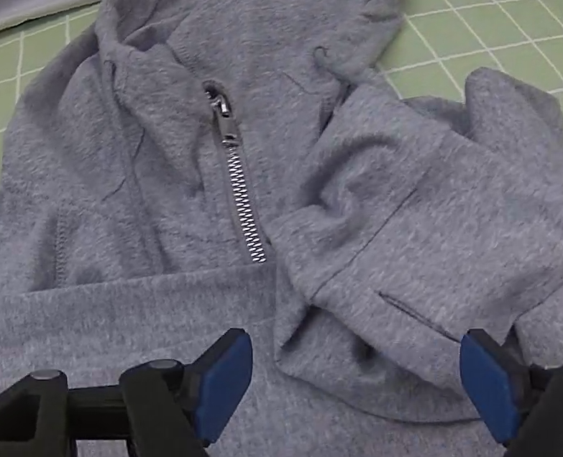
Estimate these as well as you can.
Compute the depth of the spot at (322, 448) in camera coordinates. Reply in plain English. About 19.7 cm from the camera.
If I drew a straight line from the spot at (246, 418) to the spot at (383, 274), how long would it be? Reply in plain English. Best guess: 8.0 cm.
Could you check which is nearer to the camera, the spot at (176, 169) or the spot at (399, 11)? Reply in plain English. The spot at (176, 169) is nearer the lens.
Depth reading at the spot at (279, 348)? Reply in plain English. Its depth is about 20.7 cm.
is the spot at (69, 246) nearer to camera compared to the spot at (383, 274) No
